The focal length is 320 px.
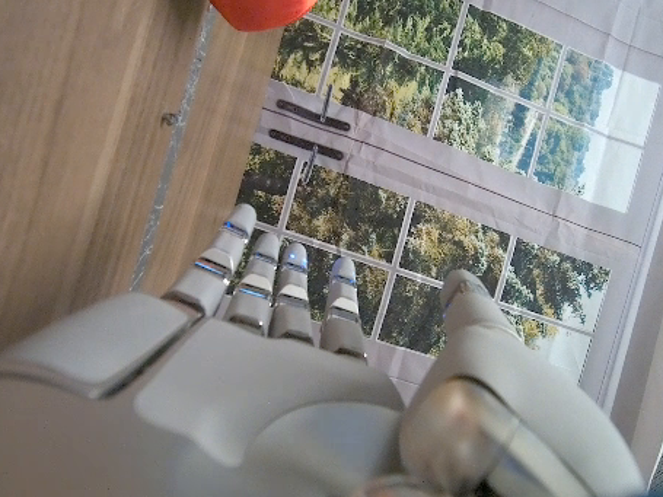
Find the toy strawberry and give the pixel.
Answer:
(260, 3)

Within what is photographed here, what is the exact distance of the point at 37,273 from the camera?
0.17 metres

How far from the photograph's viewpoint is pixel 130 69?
7.76 inches

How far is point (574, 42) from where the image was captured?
22.87 inches

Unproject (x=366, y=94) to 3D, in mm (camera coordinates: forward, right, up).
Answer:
(552, 60, 239)

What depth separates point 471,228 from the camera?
22.06 inches

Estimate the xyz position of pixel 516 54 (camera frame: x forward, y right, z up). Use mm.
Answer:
(574, 330, 318)

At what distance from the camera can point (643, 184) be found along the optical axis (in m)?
0.58

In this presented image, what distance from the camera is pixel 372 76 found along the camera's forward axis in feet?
1.82

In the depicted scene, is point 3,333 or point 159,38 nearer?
point 3,333

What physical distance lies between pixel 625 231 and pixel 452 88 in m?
0.41

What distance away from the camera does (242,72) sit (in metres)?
0.40

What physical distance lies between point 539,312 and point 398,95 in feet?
1.44

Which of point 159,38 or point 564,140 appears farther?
point 564,140

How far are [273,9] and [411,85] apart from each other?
401 millimetres

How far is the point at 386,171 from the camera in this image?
549 millimetres

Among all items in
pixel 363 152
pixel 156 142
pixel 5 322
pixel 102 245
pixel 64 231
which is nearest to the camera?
pixel 5 322

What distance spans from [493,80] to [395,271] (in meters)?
0.36
